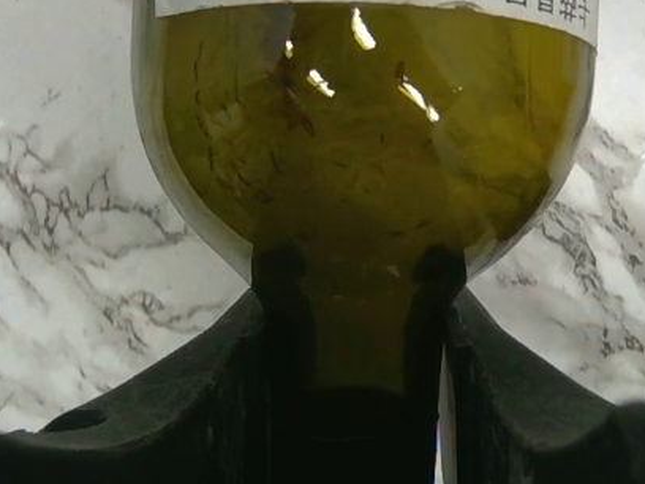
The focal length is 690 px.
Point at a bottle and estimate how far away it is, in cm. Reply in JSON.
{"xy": [365, 37], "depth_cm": 8.1}
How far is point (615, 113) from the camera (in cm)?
21.3
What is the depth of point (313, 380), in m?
0.106
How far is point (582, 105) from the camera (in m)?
0.104
